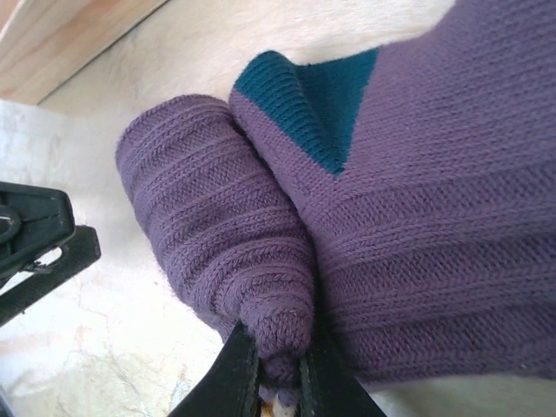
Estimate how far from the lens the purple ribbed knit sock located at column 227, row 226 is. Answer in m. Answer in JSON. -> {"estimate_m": 0.09}
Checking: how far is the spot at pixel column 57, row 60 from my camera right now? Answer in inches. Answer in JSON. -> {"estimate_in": 10}
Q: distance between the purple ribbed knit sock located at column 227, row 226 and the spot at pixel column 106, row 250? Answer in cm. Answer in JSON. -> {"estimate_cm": 16}
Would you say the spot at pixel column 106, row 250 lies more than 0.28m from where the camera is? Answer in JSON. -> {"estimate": false}
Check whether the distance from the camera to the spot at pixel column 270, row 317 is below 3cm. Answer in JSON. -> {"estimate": false}
